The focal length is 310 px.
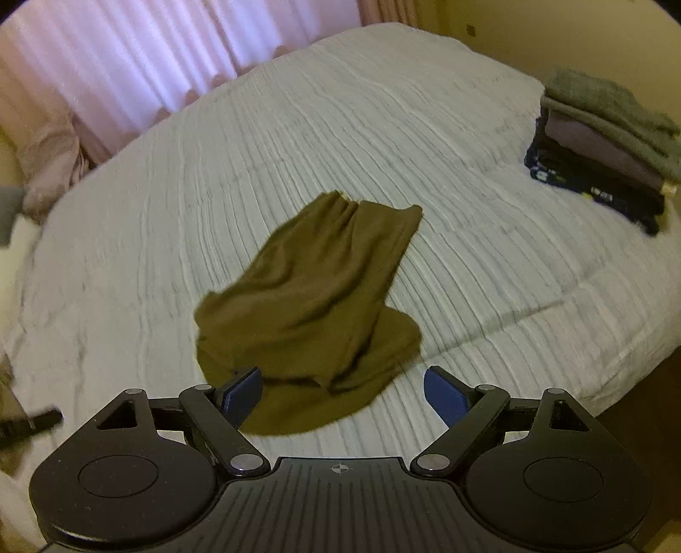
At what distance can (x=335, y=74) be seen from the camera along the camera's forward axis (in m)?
0.87

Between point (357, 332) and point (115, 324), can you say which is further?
point (115, 324)

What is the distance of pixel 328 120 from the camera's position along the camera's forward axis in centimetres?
73.5

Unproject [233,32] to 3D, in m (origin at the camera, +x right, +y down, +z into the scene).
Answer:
(-0.561, -1.398, 1.189)

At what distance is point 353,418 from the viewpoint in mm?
385

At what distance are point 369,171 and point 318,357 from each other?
1.296 feet

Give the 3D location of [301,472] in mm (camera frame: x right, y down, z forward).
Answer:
(-7, 35, 55)

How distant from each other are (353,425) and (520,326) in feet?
0.85

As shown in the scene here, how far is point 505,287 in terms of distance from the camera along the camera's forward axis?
1.344 ft

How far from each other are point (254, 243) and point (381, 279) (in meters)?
0.28

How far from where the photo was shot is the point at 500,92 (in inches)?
25.01

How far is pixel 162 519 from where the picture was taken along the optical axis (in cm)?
3.7

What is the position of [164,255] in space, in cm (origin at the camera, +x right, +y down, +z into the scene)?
(-41.0, -9.1, 66.4)

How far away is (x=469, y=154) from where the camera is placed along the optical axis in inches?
22.00

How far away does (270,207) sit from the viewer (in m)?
0.63

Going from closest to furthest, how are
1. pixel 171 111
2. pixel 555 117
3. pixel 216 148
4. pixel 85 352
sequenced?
1. pixel 555 117
2. pixel 85 352
3. pixel 216 148
4. pixel 171 111

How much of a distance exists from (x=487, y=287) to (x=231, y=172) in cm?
65.9

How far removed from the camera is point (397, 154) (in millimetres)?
609

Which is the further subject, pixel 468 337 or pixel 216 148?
pixel 216 148

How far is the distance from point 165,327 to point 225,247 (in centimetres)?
20.3

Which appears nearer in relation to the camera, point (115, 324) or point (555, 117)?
point (555, 117)

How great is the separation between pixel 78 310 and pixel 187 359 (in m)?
0.51

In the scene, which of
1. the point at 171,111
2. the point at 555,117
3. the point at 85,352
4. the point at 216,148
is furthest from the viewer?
the point at 171,111
